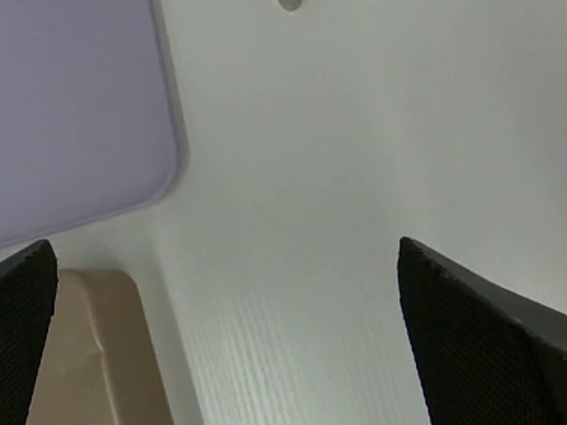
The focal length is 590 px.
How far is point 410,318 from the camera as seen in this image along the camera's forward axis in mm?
143

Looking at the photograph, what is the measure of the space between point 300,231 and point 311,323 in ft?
0.20

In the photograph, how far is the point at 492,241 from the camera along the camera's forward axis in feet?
1.22

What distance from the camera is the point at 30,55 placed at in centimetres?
47.6

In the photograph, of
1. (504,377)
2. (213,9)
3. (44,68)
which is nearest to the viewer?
(504,377)

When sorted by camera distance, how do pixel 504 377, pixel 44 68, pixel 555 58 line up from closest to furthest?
pixel 504 377
pixel 555 58
pixel 44 68

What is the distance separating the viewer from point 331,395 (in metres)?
0.38

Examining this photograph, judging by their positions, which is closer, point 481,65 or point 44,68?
point 481,65

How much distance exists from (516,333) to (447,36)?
13.20 inches

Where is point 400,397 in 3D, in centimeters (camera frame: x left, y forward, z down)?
(-7.1, 37.4, 11.2)

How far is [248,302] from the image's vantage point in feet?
1.33

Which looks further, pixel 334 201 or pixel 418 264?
pixel 334 201

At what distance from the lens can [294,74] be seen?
417 mm

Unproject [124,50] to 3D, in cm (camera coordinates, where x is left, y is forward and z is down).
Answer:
(12.7, 45.3, -12.9)

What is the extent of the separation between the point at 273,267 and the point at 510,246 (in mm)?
148

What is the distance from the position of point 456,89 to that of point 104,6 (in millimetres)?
283

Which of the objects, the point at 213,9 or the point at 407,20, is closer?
the point at 407,20

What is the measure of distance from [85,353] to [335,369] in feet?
0.52

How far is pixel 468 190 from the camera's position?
380 millimetres

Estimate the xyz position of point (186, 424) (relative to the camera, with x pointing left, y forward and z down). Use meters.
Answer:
(0.067, 0.404, 0.144)

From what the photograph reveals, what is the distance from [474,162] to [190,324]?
217 mm

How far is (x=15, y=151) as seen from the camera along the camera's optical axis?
0.47 metres

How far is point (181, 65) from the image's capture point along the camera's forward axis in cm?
43.9
